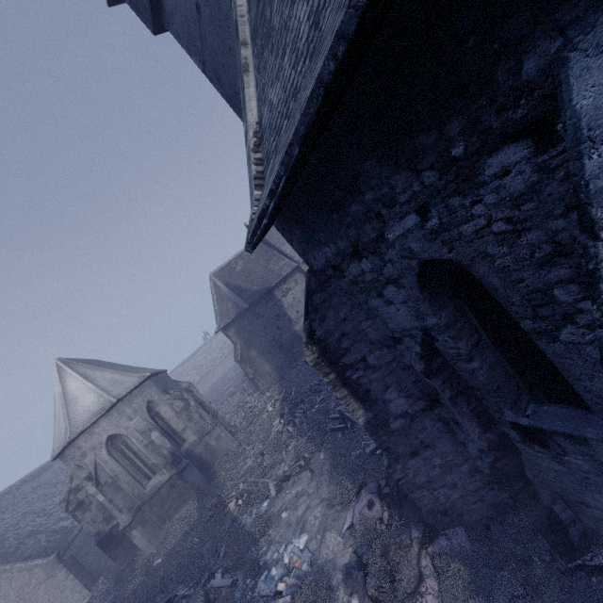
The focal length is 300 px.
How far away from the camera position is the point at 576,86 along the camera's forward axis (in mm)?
1504

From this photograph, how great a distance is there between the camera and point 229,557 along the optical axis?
10.8 meters

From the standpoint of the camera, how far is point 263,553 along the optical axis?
9.60 m

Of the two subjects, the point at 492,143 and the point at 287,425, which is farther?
the point at 287,425

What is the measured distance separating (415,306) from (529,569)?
15.4 feet

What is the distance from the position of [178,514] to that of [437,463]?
17.3m

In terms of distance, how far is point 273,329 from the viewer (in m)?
26.2

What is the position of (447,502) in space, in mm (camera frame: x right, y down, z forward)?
(2835, 3917, 5871)

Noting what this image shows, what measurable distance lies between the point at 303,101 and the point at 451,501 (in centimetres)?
709

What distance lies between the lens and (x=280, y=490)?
12.2 metres

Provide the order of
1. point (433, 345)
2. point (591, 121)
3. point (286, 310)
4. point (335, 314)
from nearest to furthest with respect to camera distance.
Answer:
point (591, 121) < point (433, 345) < point (335, 314) < point (286, 310)

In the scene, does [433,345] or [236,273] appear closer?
[433,345]

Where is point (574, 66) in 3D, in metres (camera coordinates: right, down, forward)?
(1.38, -1.19, 1.52)

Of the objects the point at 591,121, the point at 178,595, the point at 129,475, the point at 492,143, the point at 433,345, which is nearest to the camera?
the point at 591,121

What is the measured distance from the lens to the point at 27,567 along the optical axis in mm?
17125

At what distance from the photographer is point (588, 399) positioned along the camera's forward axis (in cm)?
300

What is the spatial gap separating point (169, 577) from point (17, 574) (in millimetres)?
11889

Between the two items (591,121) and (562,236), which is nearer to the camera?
(591,121)

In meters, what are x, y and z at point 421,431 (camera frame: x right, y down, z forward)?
(2.22, 2.42, 5.58)

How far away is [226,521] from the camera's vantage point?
12.8m

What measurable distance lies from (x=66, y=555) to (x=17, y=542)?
4183 millimetres

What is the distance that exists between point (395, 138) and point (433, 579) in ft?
23.5

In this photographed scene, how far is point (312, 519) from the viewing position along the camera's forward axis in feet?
31.6
